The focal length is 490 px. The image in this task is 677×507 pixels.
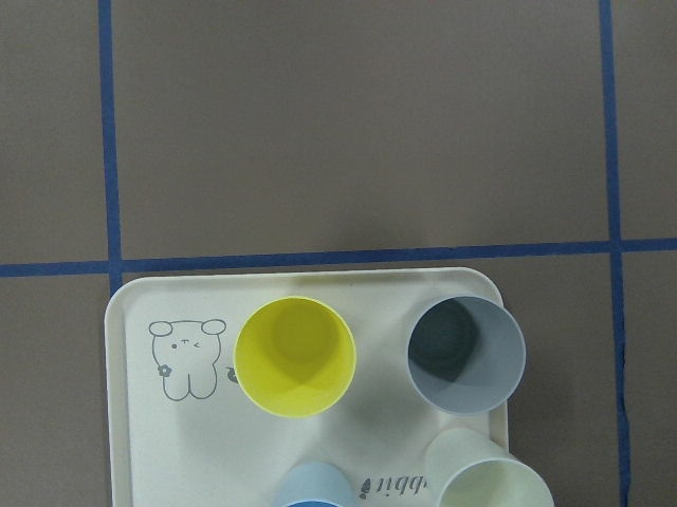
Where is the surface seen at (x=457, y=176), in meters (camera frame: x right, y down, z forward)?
(0.096, -0.063, 0.395)

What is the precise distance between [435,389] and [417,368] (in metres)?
0.026

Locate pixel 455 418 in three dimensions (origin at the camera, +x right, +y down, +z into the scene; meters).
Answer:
(0.093, 0.130, 0.389)

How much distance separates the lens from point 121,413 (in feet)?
1.257

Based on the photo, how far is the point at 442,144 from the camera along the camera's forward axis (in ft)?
1.293

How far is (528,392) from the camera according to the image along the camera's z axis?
39.7 cm

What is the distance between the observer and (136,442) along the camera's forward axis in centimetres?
38.5

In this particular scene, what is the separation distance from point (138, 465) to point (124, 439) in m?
0.023

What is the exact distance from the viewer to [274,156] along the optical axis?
0.391 metres

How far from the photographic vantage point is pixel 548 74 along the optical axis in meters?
0.396

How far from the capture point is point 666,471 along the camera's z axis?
40.2 centimetres

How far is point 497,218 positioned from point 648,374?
0.179 meters

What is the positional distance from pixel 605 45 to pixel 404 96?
0.557 feet

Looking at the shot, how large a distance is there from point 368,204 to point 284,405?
0.168 m

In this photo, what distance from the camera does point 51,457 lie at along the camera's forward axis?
0.386 metres

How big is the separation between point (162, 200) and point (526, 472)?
0.330 m

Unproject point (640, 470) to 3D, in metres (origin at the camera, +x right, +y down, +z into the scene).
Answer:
(0.248, 0.177, 0.401)

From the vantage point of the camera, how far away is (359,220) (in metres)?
0.393
